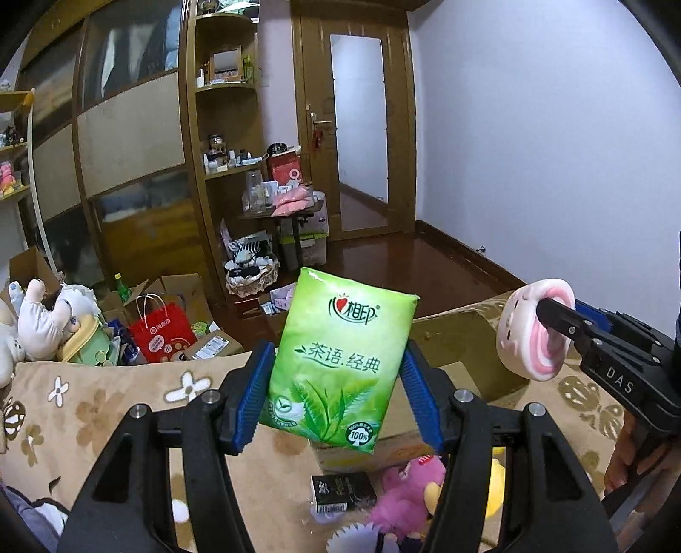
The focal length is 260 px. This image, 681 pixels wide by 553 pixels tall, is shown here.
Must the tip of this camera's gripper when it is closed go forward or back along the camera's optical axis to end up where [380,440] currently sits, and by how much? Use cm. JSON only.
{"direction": "forward", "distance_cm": 6.3}

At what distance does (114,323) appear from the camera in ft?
2.452

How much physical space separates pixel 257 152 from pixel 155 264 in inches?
32.88

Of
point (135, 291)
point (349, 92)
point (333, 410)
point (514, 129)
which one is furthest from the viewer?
point (349, 92)

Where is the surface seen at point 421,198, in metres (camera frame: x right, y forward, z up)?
(0.718, 2.074, 0.676)

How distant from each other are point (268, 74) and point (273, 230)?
43.59 inches

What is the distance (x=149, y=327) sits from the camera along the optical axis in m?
0.756

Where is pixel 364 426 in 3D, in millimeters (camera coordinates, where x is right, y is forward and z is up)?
(11, 97, -63)

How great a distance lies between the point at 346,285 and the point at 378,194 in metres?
2.080

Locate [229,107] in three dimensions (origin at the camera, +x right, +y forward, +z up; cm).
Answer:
(-57.7, 111.0, 91.8)

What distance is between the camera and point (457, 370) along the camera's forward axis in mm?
367

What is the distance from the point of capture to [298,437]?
298mm

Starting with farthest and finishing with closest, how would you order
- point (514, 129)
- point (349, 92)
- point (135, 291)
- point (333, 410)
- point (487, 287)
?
point (349, 92), point (487, 287), point (514, 129), point (135, 291), point (333, 410)

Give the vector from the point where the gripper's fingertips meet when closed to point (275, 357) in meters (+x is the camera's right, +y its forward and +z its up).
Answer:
(-0.026, -0.022, 0.000)

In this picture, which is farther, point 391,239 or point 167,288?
point 391,239

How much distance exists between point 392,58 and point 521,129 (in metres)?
1.161

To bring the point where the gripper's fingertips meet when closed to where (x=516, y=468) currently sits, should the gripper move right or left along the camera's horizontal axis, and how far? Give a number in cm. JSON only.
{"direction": "right", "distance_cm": 5.4}

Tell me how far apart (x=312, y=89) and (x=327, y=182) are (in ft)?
2.340

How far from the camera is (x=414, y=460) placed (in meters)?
0.229

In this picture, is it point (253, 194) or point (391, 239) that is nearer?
point (253, 194)

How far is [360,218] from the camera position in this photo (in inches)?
83.80

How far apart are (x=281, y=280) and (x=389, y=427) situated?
47.21 inches

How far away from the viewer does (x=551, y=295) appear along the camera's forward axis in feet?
0.476

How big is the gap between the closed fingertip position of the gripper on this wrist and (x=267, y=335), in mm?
1071

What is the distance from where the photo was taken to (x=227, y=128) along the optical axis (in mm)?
1170

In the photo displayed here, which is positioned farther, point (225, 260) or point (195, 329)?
point (225, 260)

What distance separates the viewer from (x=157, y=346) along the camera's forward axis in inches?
30.83
